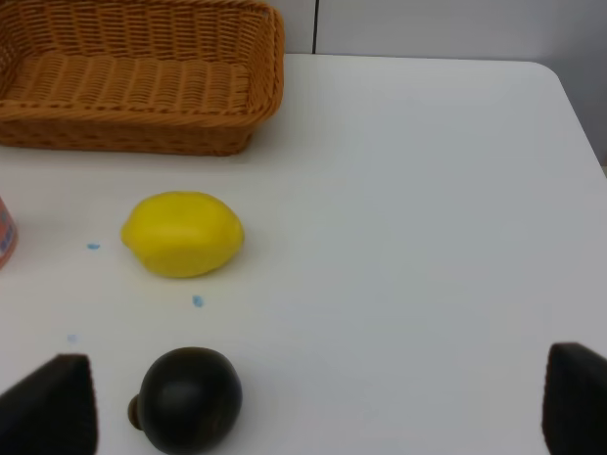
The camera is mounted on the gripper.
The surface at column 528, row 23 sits 66.4 centimetres from the camera.
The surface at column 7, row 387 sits 39.2 centimetres from the camera.
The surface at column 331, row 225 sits 50.1 centimetres from the camera.
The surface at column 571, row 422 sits 10.8 centimetres from the camera.
